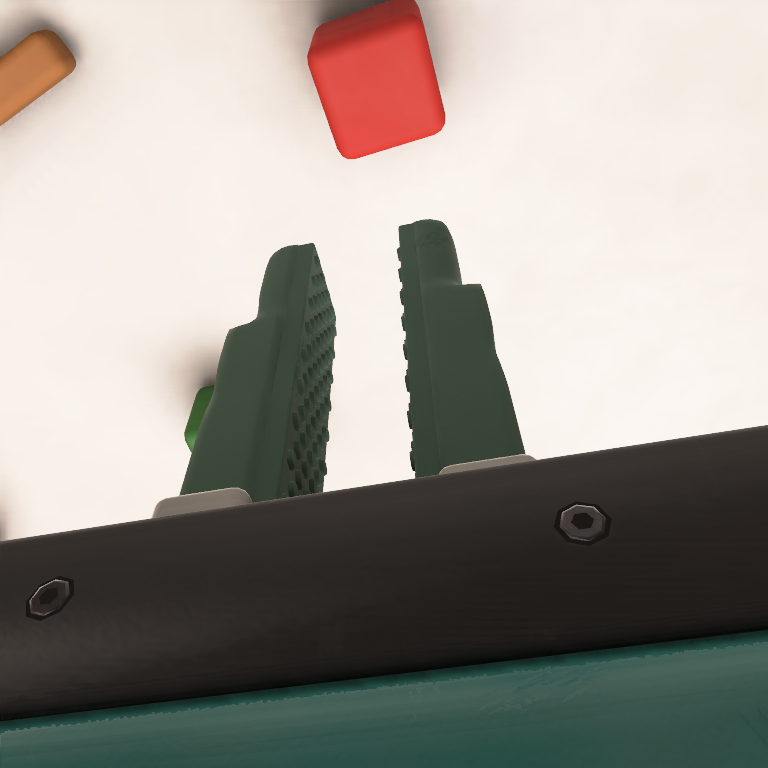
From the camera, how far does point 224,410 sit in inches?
4.10

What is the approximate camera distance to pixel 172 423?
421 millimetres

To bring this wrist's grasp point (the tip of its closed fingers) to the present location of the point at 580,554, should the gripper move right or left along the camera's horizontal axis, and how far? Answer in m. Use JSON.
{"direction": "right", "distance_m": 0.021}

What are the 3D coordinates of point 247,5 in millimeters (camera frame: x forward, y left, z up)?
(279, 56, 155)

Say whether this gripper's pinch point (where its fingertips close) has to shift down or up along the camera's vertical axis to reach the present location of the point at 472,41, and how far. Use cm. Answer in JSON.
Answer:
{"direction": "up", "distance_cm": 12.1}

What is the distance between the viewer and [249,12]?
280 mm

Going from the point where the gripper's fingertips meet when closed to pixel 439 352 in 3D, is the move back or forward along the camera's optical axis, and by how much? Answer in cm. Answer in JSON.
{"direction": "back", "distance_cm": 4.6}

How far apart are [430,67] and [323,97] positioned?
42mm

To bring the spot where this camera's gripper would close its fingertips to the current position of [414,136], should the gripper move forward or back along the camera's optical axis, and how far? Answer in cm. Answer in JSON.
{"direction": "forward", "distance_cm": 11.6}

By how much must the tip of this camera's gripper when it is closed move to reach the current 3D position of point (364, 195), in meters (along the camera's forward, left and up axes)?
(0.180, 0.005, 0.067)

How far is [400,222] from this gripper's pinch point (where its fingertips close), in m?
0.197

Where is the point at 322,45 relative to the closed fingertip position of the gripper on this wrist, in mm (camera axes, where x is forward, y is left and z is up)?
(98, 18, 99)

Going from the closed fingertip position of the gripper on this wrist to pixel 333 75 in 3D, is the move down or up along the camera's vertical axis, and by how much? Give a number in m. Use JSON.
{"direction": "up", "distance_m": 0.090}

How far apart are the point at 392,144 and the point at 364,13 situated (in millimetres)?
51

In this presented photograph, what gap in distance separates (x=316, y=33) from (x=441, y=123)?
0.061m

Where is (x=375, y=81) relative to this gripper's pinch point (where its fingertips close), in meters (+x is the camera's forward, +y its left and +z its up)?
(0.103, -0.001, 0.088)

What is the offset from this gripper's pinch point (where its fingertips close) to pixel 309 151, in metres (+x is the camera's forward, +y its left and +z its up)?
(0.166, 0.031, 0.084)

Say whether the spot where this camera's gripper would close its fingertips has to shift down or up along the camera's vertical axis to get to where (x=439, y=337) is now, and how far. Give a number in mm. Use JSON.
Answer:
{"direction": "down", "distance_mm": 17}

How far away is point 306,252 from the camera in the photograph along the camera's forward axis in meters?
0.142

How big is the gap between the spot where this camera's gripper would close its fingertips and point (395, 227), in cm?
19.8
